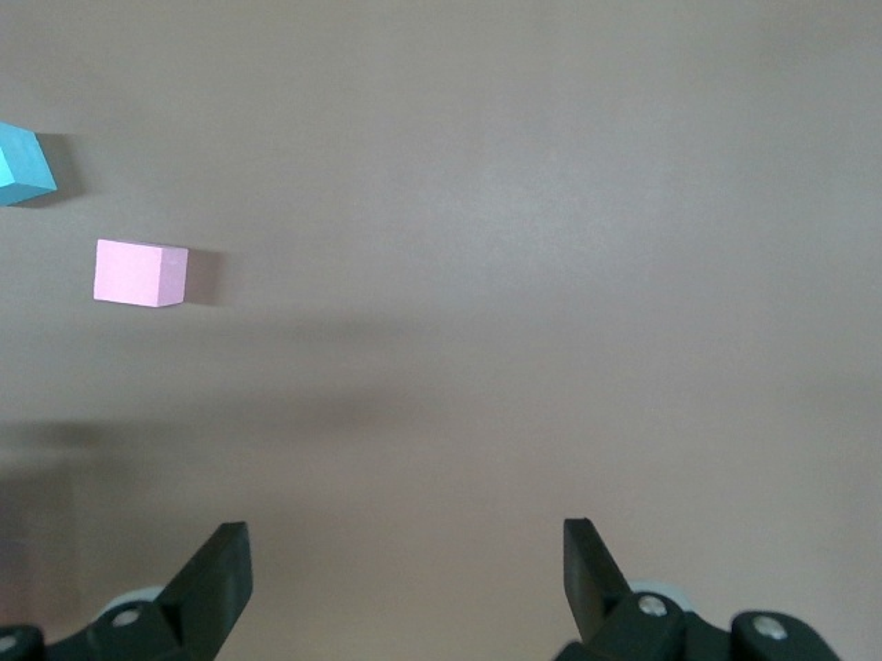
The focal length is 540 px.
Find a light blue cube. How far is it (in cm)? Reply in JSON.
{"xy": [25, 175], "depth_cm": 51.1}
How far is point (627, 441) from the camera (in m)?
0.608
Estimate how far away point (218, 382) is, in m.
0.589
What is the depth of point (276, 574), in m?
0.622
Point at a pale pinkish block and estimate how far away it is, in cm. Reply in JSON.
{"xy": [135, 274], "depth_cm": 50.9}
